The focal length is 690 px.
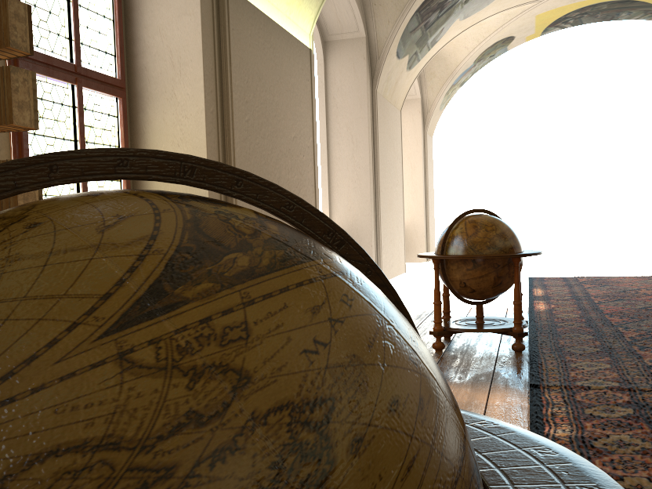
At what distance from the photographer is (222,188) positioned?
958mm

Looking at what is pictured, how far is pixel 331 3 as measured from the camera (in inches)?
551

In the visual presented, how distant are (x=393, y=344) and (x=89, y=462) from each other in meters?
0.34

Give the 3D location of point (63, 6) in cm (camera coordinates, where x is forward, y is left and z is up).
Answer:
(644, 243, 220)

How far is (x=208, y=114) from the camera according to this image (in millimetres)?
7293

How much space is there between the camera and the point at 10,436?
20.8 inches

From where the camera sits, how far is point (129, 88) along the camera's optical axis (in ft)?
24.4

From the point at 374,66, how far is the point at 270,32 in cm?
646

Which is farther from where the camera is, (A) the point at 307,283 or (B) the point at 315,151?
(B) the point at 315,151

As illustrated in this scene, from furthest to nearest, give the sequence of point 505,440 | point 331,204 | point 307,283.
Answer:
point 331,204 > point 505,440 > point 307,283

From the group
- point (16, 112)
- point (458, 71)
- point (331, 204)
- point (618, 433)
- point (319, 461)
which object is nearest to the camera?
point (319, 461)

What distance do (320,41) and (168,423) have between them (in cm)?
1482

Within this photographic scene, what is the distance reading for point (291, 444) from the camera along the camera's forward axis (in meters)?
0.58

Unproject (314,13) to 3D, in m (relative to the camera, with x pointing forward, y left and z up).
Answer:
(10.46, 0.17, 3.45)

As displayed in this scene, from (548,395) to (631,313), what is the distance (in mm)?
4764

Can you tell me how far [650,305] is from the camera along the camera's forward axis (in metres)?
9.95

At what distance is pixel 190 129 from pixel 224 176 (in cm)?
653

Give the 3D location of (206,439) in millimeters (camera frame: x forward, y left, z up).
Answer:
(554, 96, -157)

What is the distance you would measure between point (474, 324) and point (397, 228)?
1009 cm

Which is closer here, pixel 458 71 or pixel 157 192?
pixel 157 192

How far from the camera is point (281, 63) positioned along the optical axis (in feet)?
30.4

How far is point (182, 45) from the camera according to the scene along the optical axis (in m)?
7.26

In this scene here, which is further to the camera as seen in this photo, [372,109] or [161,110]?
[372,109]
